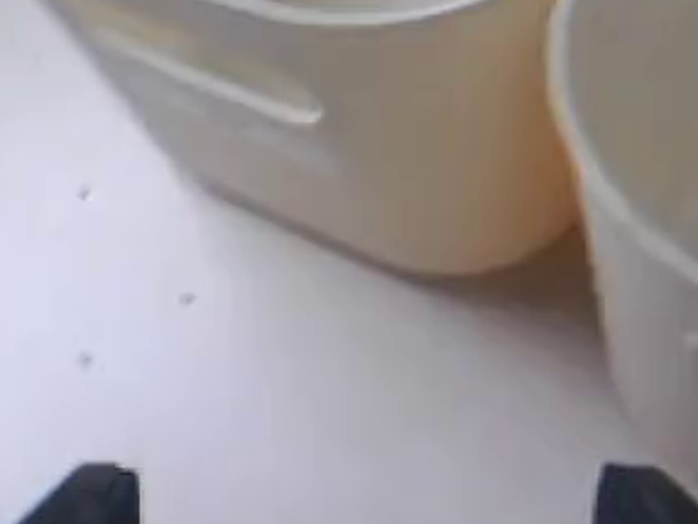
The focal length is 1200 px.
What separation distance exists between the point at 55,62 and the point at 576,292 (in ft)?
0.67

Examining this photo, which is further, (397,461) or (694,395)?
(397,461)

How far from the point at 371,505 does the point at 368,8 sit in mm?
171

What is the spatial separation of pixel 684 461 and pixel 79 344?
18.1cm

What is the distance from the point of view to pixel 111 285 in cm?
38.0

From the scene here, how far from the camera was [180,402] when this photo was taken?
14.02 inches

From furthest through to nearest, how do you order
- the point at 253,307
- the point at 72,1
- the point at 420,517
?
the point at 253,307 → the point at 420,517 → the point at 72,1

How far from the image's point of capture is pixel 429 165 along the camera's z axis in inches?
11.00

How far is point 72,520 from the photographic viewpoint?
0.10 m

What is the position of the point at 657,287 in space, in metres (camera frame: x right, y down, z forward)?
(0.054, 0.004, 0.209)

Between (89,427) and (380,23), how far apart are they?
18.3 cm

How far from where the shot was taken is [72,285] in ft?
1.25

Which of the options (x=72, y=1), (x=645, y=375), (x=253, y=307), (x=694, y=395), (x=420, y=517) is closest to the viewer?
(x=694, y=395)

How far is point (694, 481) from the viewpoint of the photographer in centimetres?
31.6

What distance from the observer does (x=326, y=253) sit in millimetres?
370

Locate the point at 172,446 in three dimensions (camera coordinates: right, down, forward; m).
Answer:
(-0.051, 0.053, 0.350)

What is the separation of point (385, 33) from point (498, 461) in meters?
0.15

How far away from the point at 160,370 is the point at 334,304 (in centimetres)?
5.5

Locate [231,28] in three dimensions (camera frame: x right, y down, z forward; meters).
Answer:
(-0.024, -0.048, 0.247)

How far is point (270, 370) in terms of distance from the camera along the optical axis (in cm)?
35.6

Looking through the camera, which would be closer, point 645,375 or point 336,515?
point 645,375

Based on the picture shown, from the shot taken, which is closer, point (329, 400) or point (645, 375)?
point (645, 375)

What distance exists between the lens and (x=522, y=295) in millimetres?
352
